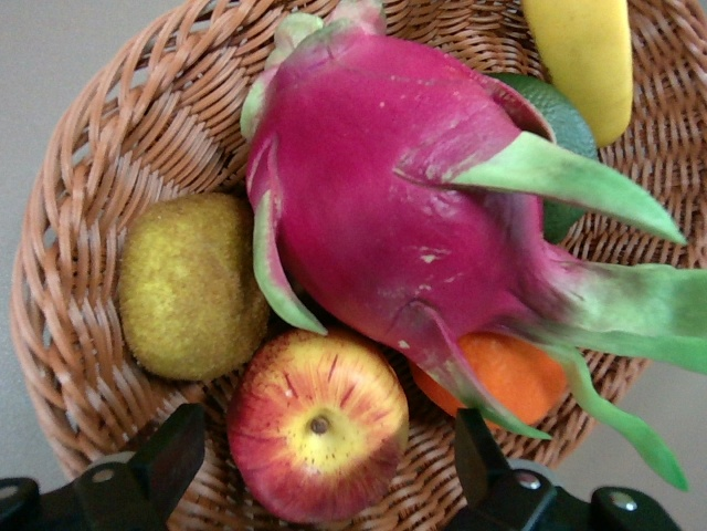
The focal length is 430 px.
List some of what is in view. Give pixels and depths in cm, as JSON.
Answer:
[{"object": "small round red-and-yellow apple", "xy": [318, 437], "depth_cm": 15.5}, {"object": "magenta dragon fruit", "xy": [388, 211], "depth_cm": 12.1}, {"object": "brownish-green kiwi-like fruit", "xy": [191, 285], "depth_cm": 13.8}]

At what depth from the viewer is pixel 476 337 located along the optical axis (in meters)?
0.168

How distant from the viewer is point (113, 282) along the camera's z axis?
0.146m

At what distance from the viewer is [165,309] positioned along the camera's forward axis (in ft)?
0.447

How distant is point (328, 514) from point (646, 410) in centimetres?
27.1

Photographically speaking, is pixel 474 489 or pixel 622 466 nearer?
pixel 474 489

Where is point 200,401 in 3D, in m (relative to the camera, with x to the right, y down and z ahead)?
(-0.068, 0.056, 0.184)

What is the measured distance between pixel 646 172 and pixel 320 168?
0.728 ft

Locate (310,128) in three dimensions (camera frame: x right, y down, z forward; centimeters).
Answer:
(-1.4, -4.2, 12.8)

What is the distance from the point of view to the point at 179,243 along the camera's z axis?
0.138 metres

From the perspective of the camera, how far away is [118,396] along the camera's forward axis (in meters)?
0.144

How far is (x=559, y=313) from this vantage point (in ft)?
0.472

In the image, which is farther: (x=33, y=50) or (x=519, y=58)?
(x=519, y=58)

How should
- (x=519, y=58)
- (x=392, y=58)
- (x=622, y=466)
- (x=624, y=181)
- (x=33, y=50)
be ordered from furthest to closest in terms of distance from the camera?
(x=622, y=466) > (x=519, y=58) > (x=33, y=50) > (x=392, y=58) > (x=624, y=181)

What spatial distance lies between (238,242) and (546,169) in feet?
0.329

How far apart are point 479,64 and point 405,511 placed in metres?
0.236

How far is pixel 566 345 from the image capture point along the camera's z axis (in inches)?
6.17

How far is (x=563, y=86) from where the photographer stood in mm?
196
